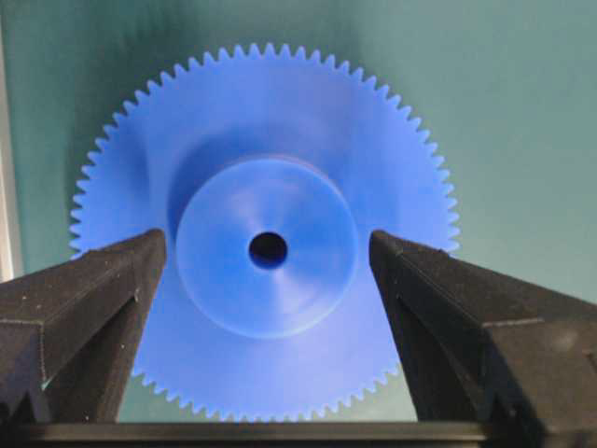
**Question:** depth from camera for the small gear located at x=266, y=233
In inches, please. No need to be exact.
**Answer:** Looks like 7 in.

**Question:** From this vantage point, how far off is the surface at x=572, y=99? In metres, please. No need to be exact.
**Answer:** Maybe 0.19 m.

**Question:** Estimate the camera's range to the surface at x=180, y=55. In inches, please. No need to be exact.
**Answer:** It's about 7 in away.

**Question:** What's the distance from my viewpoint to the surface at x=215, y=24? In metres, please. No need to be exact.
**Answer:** Around 0.18 m.

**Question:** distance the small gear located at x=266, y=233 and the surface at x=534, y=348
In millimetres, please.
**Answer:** 102 mm or so.

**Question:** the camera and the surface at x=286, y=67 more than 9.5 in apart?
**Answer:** No

